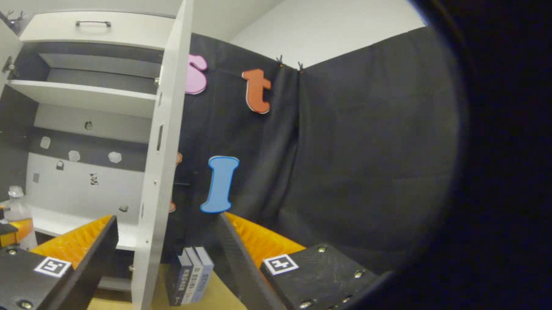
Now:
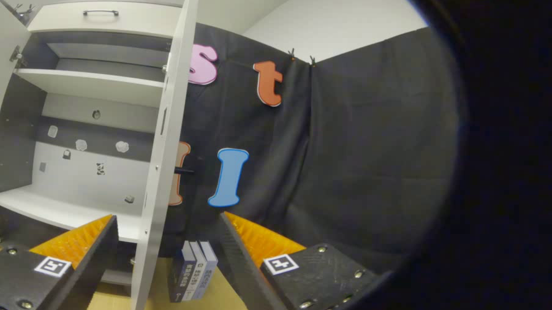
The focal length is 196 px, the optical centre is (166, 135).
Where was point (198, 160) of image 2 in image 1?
[190, 169]
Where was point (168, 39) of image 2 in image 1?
[160, 51]
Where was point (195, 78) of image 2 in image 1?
[186, 87]
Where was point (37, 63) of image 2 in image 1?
[29, 74]
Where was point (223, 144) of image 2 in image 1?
[214, 152]
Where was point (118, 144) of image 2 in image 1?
[111, 155]
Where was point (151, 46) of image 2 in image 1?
[142, 58]
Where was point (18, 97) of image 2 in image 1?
[10, 108]
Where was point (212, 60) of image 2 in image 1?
[202, 69]
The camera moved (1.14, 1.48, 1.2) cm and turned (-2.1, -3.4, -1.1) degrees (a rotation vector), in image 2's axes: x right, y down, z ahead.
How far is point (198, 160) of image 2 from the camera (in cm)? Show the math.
In image 1: (190, 169)
Lens distortion: small
Corrected for the turn = (190, 169) rotated by (2.1, 3.4, 1.1) degrees = (201, 162)
Parallax in x = 201 - 198 = 3 px, too small to triangulate
Depth ~ 80.4 cm
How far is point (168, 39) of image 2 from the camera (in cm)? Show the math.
In image 1: (160, 51)
Lens distortion: too large to triangulate
Depth ~ 47.9 cm
